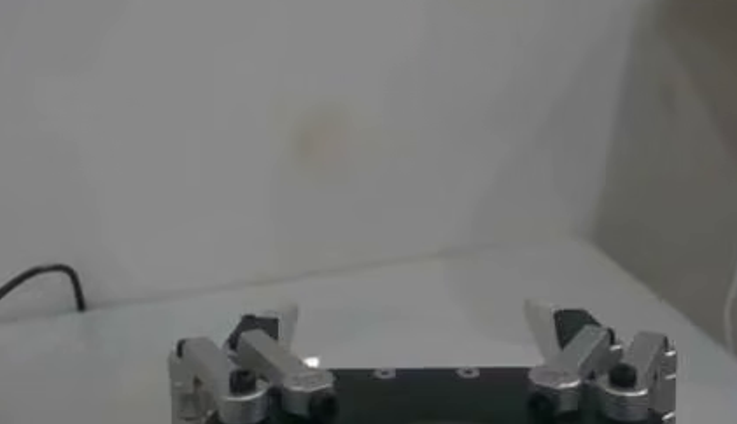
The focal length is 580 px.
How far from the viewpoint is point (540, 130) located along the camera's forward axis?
0.595m

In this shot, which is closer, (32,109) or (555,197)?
(32,109)

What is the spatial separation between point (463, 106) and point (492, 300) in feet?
0.636

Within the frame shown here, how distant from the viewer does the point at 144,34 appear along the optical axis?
1.685 ft

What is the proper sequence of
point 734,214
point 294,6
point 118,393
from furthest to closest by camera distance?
1. point 734,214
2. point 294,6
3. point 118,393

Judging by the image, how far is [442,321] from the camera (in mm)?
500

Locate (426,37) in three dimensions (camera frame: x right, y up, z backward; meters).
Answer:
(0.056, 0.169, -0.549)

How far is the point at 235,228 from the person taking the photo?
58.1cm

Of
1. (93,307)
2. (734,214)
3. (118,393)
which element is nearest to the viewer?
(118,393)

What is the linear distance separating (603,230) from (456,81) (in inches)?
9.58

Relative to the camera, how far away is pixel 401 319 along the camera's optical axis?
1.670 ft

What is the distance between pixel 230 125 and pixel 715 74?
0.512 meters

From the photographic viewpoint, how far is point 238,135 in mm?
553

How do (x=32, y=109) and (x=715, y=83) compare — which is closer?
(x=32, y=109)

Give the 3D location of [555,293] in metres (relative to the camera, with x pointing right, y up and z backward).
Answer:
(0.171, -0.074, -0.525)

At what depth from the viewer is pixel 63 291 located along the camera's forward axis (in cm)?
57.7

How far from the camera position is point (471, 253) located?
0.619 metres

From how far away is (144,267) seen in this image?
0.580m

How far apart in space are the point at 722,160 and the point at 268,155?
500 millimetres

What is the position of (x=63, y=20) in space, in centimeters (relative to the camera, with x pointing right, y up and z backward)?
(-26.7, 16.8, -50.3)

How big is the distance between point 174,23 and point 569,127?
1.326 ft
